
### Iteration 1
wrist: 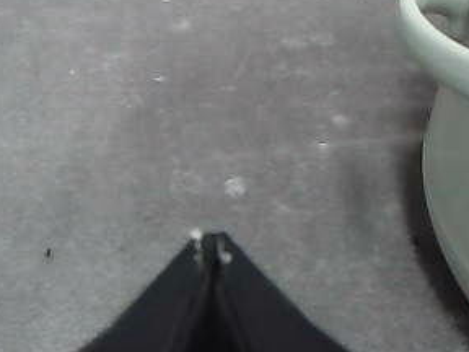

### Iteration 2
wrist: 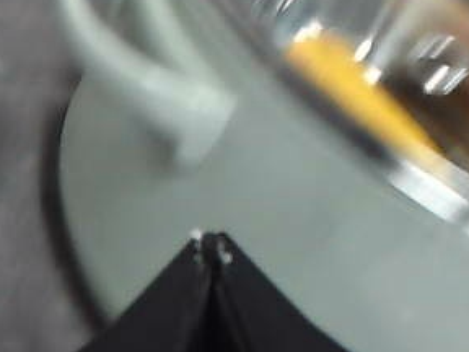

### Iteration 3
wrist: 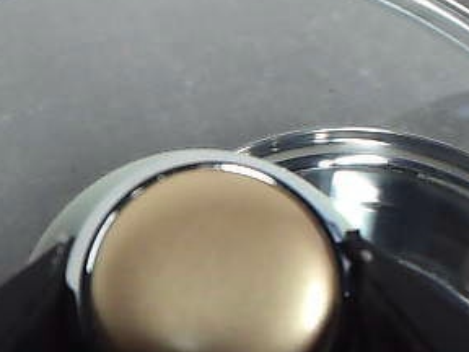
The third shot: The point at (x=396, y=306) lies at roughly 10.3 centimeters from the camera.
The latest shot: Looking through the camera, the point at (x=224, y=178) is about 11.4 centimeters away.
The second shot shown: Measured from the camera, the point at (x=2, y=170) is 31.8 centimeters away.
